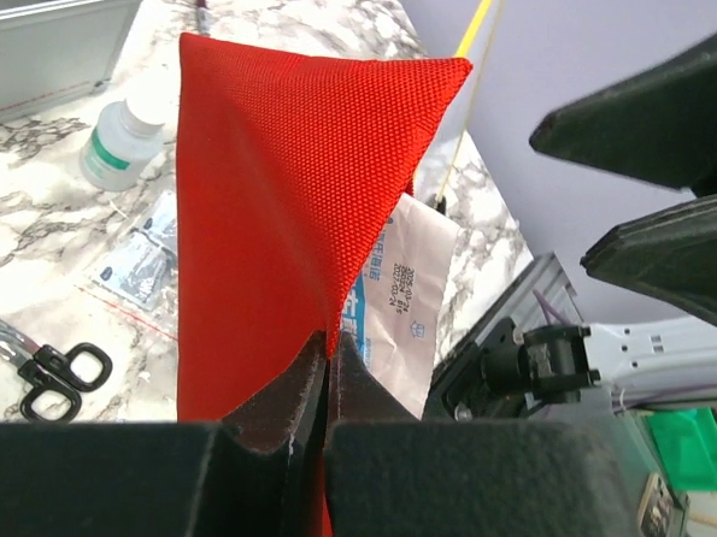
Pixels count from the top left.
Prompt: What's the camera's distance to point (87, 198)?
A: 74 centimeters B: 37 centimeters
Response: B

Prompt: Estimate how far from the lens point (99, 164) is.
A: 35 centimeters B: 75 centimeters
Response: A

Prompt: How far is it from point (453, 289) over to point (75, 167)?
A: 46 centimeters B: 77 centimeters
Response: A

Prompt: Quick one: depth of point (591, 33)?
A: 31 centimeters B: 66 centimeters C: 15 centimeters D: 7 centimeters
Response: B

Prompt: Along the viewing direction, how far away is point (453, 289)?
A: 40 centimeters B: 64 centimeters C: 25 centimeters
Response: B

